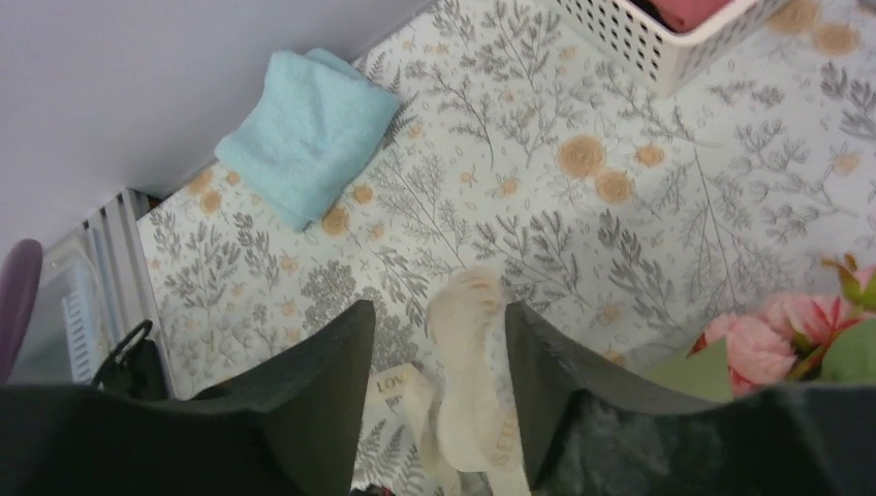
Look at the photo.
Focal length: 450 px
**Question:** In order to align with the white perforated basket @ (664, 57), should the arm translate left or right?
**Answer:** right

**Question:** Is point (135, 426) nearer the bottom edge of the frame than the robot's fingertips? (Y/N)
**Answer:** Y

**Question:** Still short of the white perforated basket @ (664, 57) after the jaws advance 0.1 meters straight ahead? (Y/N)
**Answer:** Y

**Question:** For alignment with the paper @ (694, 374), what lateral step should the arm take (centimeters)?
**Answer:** right 14.7

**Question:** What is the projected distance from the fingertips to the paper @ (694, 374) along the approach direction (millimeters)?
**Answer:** 29

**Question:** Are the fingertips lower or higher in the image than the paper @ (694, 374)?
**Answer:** higher

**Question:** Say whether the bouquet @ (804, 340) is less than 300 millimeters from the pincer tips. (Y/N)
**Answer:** Y

